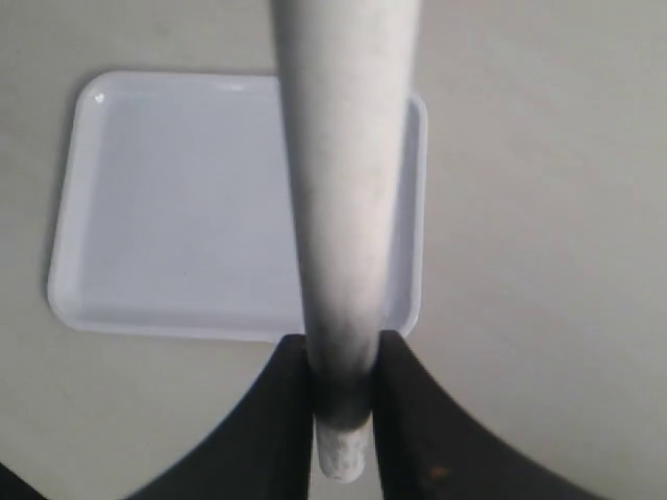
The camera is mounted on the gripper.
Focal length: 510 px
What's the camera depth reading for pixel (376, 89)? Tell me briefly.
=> Around 6.0 cm.
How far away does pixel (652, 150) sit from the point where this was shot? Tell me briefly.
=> Roughly 37.1 cm from the viewpoint.
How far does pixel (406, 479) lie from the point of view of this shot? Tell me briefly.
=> Roughly 7.2 cm.
